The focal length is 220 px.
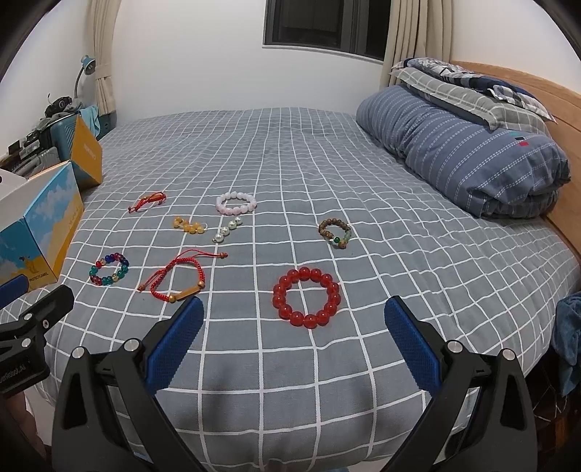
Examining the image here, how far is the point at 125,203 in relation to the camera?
13.62 inches

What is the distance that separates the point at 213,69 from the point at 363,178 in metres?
1.048

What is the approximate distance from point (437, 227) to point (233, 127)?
0.867 meters

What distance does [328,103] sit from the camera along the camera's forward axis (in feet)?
3.544

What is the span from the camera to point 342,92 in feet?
3.410

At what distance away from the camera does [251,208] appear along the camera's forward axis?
0.342 meters

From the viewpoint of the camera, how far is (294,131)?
2.858 ft

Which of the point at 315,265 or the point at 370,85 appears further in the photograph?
the point at 370,85

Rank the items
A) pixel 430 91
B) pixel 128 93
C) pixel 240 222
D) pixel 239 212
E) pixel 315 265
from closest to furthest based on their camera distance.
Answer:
pixel 315 265 → pixel 240 222 → pixel 239 212 → pixel 430 91 → pixel 128 93

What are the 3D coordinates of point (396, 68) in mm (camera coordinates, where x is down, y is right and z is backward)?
(-777, 465, -736)

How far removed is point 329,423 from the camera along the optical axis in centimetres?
12.4

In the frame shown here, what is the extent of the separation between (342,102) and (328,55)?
11.82 inches

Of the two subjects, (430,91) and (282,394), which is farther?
(430,91)

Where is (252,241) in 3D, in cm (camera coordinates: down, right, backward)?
(0.6, -5.5, -28.3)

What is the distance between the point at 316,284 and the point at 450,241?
9.92 inches

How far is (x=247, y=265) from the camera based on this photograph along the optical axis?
25.3 cm

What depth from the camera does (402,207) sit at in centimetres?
38.2

